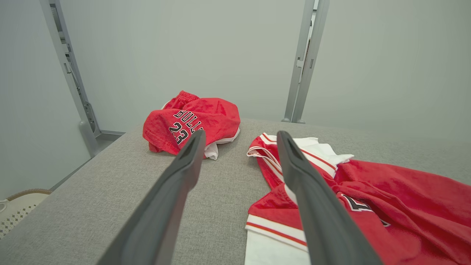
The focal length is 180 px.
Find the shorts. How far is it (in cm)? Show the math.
Position in the image: (195, 117)
Edges: (146, 118), (239, 131)
Span in pixels = sqrt((239 - 146)^2 + (131 - 118)^2) = 94 px
Physical span ≈ 17.5 cm
Distance from the camera = focal length * physical span / span in pixels = 180 * 17.5 / 94 = 33.5 cm
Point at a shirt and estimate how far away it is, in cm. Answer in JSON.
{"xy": [386, 184], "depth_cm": 24.3}
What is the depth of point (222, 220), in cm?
23.1
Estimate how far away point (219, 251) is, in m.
0.201
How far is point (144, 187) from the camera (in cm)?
27.3
